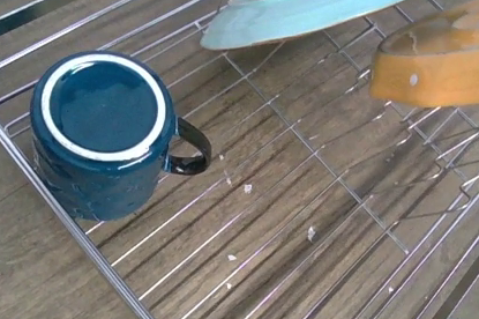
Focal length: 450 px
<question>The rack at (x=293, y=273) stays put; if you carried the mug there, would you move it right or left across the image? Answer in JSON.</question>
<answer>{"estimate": "right"}</answer>
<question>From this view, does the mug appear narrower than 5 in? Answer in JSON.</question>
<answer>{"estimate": true}</answer>
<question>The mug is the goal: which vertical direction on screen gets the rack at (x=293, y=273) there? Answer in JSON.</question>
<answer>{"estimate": "up"}</answer>
